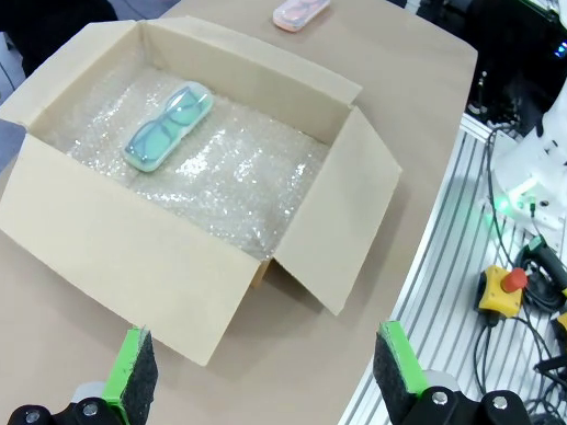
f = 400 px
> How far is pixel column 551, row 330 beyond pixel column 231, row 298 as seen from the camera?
292 millimetres
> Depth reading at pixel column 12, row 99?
461 millimetres
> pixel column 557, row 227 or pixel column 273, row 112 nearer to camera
pixel column 273, row 112
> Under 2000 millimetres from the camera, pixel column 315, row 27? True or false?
true
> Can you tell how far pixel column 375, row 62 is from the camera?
710 millimetres
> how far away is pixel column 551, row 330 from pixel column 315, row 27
795 millimetres
